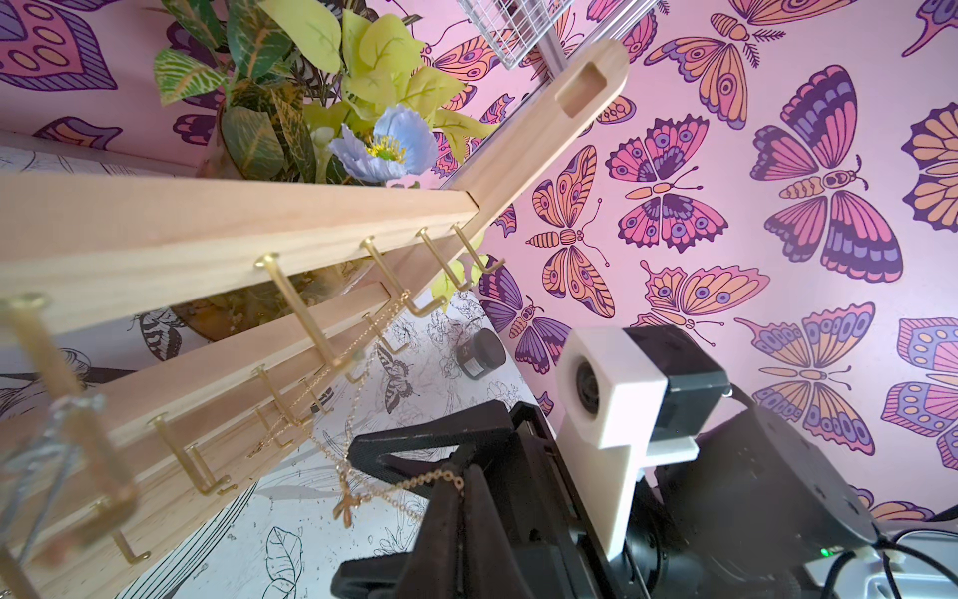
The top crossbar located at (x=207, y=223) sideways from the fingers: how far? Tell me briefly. About 0.052 m left, I think.
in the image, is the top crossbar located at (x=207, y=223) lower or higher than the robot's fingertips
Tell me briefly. In the image, the top crossbar located at (x=207, y=223) appears higher than the robot's fingertips.
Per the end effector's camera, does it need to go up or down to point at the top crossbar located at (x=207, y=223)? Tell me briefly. It's up.
